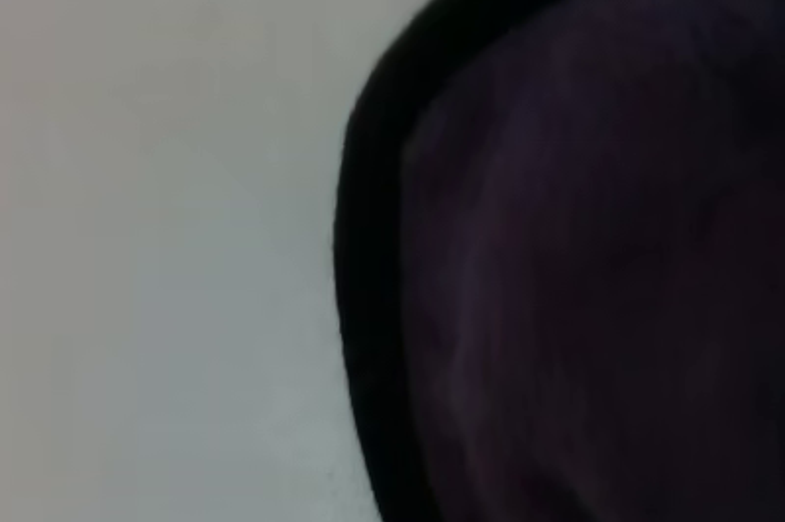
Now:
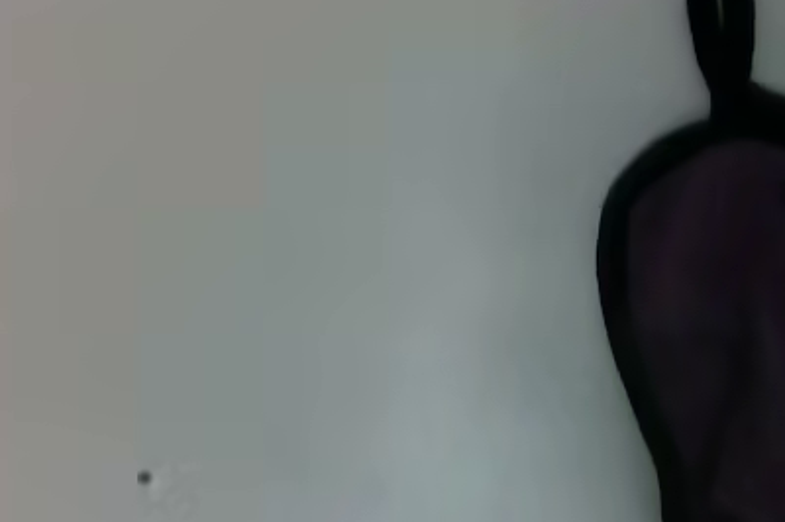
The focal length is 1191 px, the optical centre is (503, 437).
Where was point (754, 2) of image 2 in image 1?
out of view
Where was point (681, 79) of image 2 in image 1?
out of view
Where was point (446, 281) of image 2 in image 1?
[80, 111]
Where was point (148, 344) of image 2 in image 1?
out of view
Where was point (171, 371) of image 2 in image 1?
out of view
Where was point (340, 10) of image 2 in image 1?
out of view
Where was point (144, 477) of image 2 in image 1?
out of view
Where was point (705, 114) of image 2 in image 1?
out of view
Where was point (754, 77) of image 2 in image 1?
out of view
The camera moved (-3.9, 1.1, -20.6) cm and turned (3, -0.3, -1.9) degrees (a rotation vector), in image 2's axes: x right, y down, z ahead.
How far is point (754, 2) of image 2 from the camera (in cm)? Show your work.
In image 1: out of view, so can't triangulate
Depth by eye ≈ 36.0 cm
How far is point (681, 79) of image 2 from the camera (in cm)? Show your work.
In image 1: out of view, so can't triangulate
Depth by eye ≈ 36.4 cm
